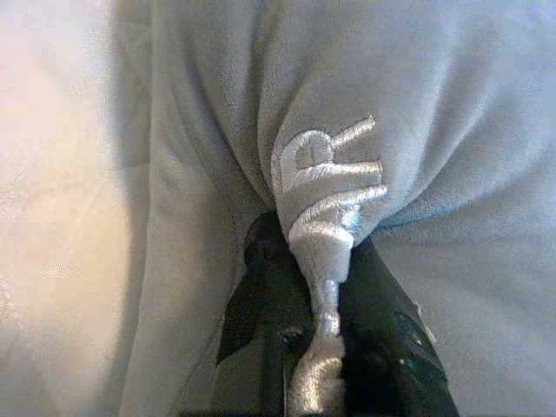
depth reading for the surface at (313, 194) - 70 millimeters
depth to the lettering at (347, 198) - 68 millimeters
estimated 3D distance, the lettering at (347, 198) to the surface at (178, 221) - 66 millimeters
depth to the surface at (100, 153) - 156 millimeters
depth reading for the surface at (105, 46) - 188 millimeters
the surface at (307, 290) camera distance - 63 millimeters
